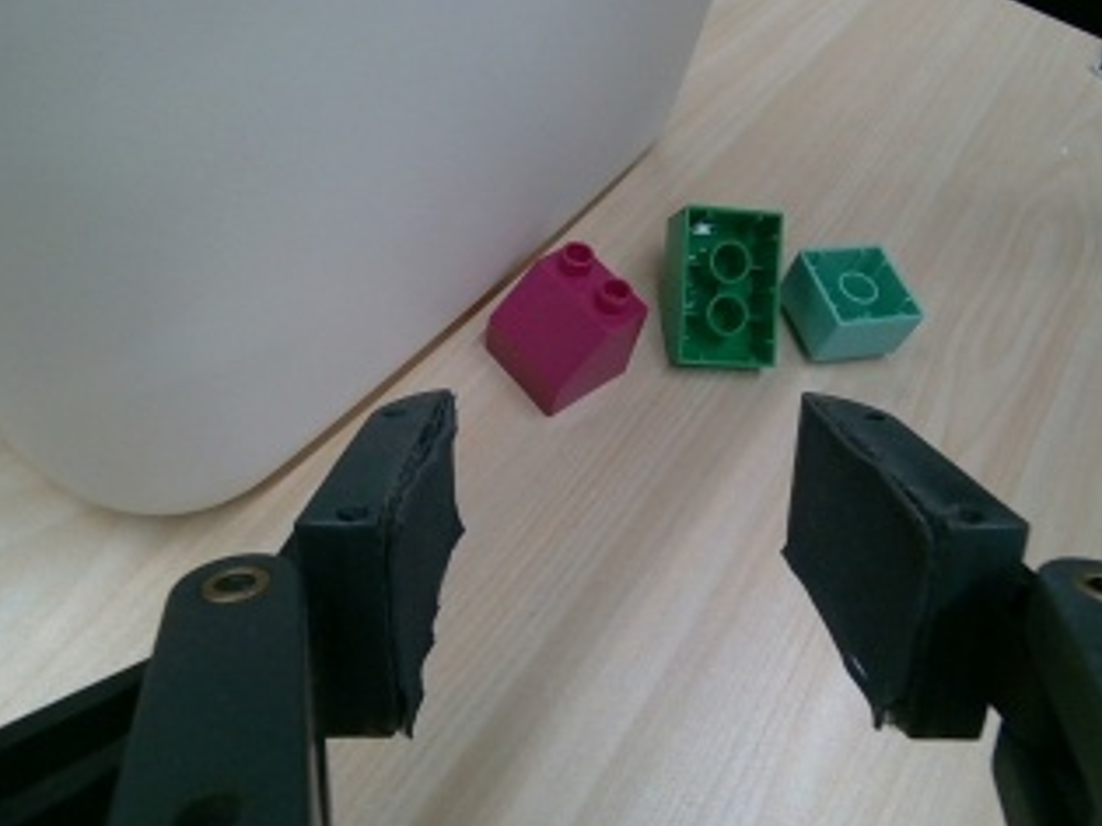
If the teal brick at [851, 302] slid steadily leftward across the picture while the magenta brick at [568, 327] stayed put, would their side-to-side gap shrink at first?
Yes.
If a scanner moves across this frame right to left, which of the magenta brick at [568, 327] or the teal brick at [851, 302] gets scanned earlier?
The teal brick.
